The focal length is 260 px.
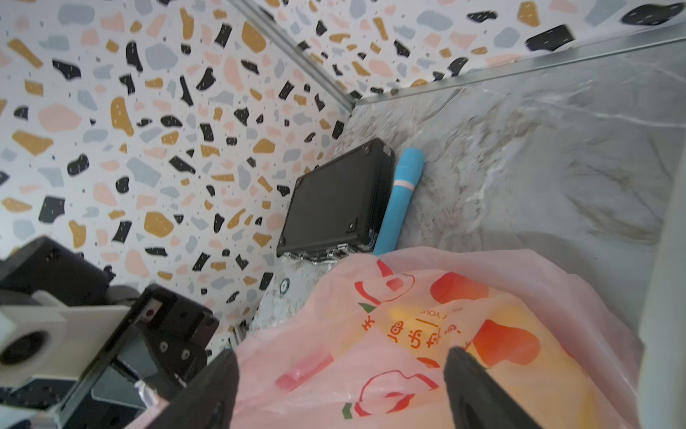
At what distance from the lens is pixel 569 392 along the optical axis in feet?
0.605

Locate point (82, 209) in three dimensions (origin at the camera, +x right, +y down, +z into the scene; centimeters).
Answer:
(-57.1, -1.0, 57.1)

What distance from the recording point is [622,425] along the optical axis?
189mm

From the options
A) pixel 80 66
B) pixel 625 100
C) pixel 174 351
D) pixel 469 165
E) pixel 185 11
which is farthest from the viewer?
pixel 185 11

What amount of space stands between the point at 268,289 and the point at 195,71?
54.5 cm

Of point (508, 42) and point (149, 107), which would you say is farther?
point (149, 107)

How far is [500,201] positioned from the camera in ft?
1.131

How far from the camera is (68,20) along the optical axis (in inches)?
19.91

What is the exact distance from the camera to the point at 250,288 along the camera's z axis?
0.796 meters

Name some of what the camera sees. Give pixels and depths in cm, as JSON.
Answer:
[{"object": "printed bag", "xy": [419, 345], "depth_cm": 20.3}, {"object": "blue cylinder", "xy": [403, 195], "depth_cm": 44.0}]

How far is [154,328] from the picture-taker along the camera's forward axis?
0.216 meters

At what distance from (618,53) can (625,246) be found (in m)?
0.237

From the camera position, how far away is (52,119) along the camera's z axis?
1.716ft

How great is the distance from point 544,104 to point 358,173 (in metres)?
0.294

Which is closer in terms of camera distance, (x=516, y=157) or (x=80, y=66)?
(x=516, y=157)

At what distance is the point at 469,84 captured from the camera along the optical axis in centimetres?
46.8

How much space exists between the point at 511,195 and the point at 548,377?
0.689 feet

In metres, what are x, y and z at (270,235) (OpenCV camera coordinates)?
(-0.221, 0.060, 0.796)
